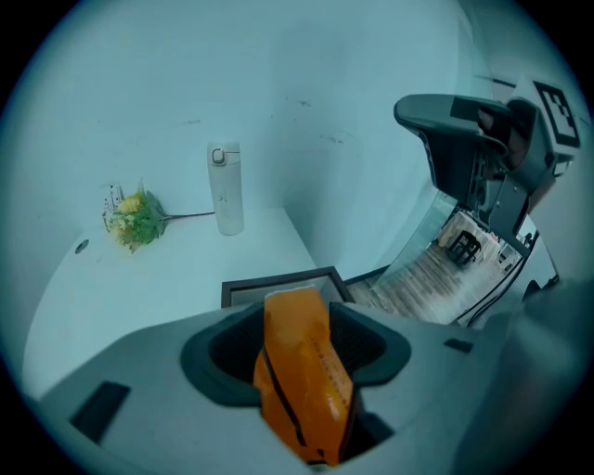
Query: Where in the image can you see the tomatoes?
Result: not in frame
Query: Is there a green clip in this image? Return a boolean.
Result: false
